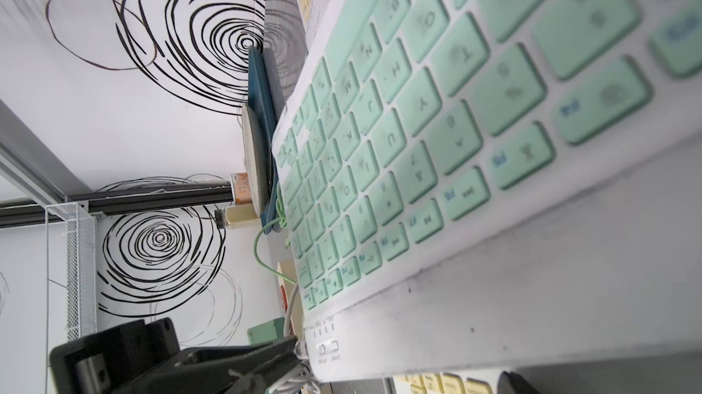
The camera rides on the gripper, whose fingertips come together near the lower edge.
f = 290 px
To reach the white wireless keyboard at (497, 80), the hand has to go right.
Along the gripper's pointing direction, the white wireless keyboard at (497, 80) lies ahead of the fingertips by 1.4 cm.
